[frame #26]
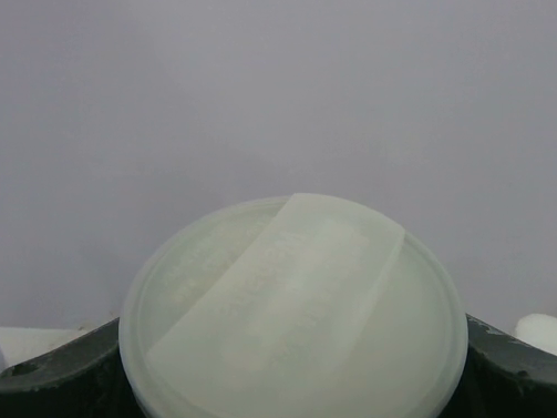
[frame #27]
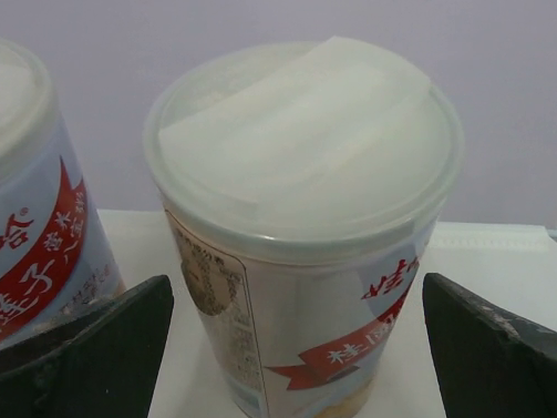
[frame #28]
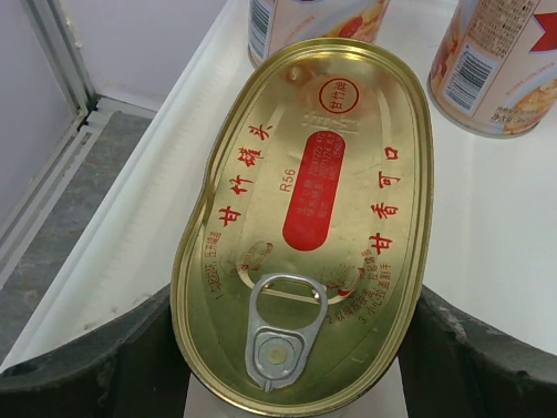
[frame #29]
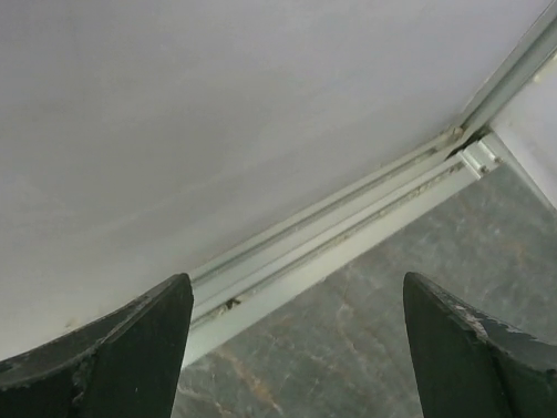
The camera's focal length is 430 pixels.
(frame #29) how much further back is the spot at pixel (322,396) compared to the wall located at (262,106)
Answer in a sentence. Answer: The depth offset of the spot at pixel (322,396) relative to the wall located at (262,106) is 8 centimeters.
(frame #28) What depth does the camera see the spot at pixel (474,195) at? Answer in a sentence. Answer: From where the picture was taken, the spot at pixel (474,195) is about 19 centimeters away.
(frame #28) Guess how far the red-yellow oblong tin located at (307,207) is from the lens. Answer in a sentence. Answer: Measured from the camera, the red-yellow oblong tin located at (307,207) is 14 centimeters away.
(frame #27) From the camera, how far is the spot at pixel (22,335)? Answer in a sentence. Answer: Measured from the camera, the spot at pixel (22,335) is 12 centimeters away.
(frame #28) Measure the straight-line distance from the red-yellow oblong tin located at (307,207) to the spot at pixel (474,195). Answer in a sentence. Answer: Measured in 3D, the distance from the red-yellow oblong tin located at (307,207) to the spot at pixel (474,195) is 10 centimeters.
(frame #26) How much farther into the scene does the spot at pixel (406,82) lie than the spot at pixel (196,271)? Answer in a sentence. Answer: The depth gap between the spot at pixel (196,271) and the farther spot at pixel (406,82) is 18 centimeters.
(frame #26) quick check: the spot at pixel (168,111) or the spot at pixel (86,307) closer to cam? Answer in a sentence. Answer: Between the spot at pixel (168,111) and the spot at pixel (86,307), the one closer to the camera is the spot at pixel (168,111).
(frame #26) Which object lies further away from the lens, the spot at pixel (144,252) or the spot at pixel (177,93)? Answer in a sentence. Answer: Of the pair the spot at pixel (144,252) and the spot at pixel (177,93), the one farther out is the spot at pixel (144,252).
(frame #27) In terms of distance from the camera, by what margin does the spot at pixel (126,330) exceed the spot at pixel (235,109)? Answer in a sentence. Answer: With the spot at pixel (235,109) set to zero depth, the spot at pixel (126,330) sits at 2 centimeters.
